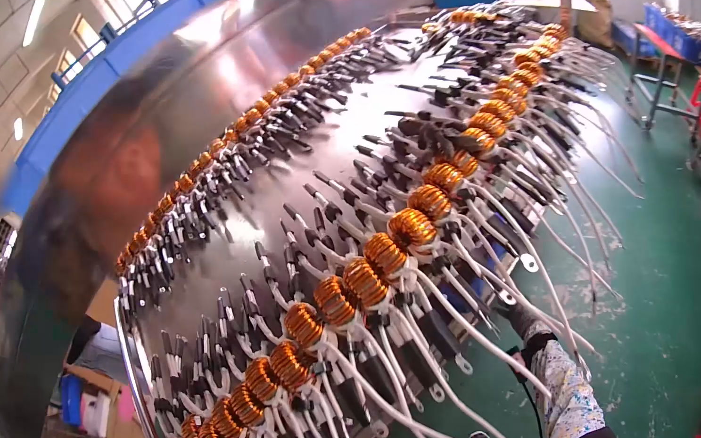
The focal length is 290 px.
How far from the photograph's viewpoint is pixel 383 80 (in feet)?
2.729

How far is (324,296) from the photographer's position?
0.369 meters

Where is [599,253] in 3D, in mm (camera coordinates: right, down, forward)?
(1287, 163, 1077)

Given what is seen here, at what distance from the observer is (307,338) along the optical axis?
0.357 meters

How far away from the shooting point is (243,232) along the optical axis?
683mm

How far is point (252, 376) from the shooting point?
339 mm

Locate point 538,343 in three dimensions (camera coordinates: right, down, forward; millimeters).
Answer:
(331, 217, 397)

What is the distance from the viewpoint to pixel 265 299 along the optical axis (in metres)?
0.498

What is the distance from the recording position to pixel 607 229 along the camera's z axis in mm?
1063

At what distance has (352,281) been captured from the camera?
0.374m

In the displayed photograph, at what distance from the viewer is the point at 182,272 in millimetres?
669

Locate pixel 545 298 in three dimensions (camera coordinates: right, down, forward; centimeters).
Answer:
(87.5, 34.7, 104.9)

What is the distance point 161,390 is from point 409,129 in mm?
720
